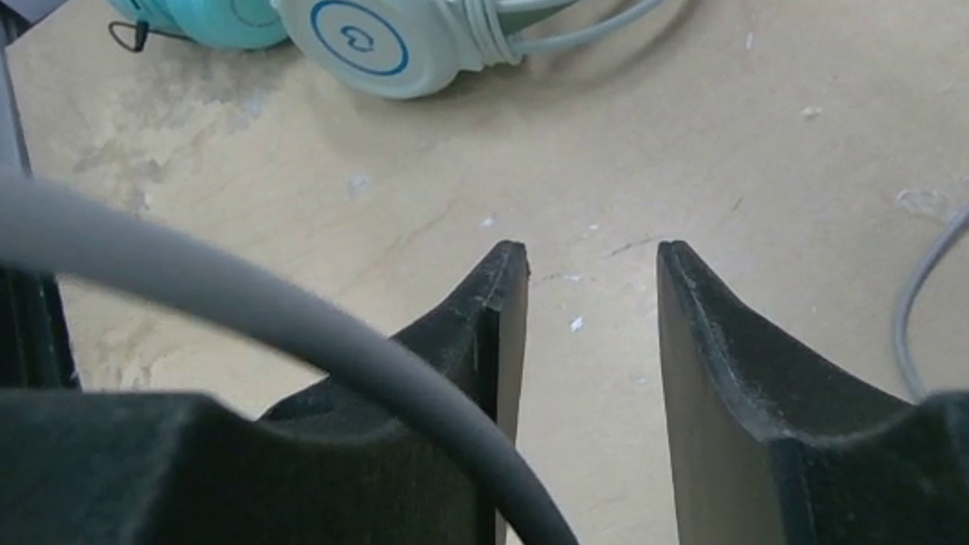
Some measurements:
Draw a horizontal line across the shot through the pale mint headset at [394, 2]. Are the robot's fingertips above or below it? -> below
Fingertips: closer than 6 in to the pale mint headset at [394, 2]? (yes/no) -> no
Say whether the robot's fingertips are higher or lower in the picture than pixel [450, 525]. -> higher
